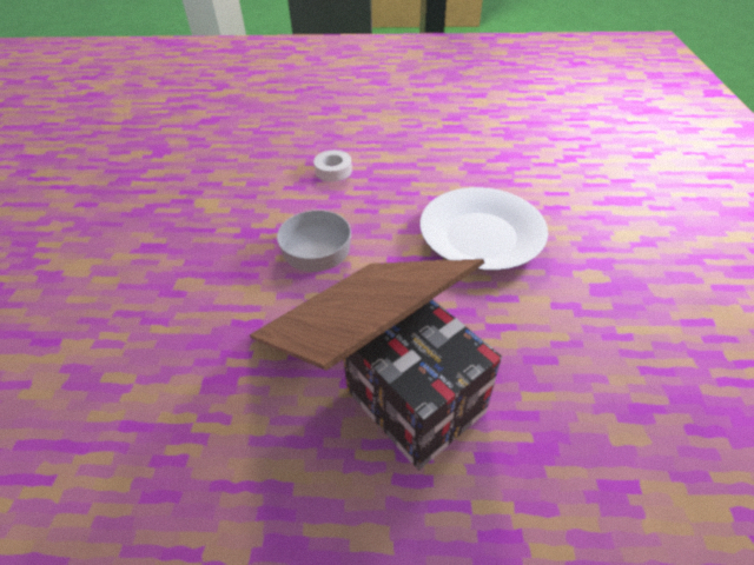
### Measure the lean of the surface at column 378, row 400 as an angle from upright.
0 degrees

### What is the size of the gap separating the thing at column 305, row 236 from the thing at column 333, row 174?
10cm

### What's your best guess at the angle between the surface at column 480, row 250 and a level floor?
0 degrees

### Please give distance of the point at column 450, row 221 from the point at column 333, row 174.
20cm

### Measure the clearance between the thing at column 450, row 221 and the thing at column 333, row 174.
15cm

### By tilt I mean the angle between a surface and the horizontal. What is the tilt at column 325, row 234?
0 degrees

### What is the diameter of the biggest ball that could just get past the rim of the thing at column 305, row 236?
9cm

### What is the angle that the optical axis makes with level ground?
47 degrees

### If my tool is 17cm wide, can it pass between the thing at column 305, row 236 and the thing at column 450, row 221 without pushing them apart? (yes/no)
no

